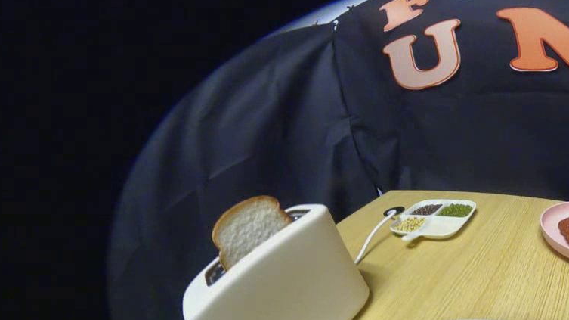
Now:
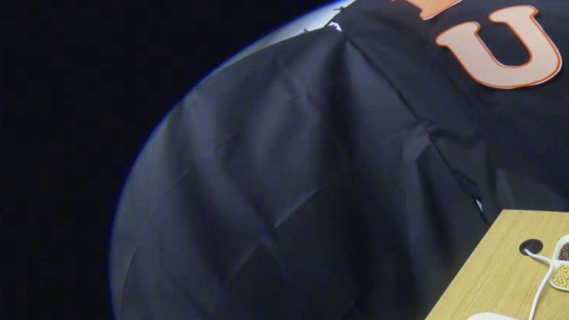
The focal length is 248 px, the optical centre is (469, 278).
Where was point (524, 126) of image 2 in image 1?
[423, 120]
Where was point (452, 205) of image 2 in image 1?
[353, 189]
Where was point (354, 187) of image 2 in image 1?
[278, 159]
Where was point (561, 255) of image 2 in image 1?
[412, 212]
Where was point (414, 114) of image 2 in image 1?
[346, 108]
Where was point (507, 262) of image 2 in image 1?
[368, 222]
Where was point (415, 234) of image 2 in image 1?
hidden
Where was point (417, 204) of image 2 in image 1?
[323, 183]
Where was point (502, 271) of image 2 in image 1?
[360, 227]
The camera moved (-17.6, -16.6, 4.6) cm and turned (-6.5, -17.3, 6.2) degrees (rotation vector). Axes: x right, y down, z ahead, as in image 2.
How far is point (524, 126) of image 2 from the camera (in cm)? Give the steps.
In image 1: (423, 120)
Lens distortion: too large to triangulate
Estimated depth ≈ 54.0 cm
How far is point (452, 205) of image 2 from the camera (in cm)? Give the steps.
In image 1: (353, 189)
Lens distortion: too large to triangulate
Estimated depth ≈ 86.5 cm
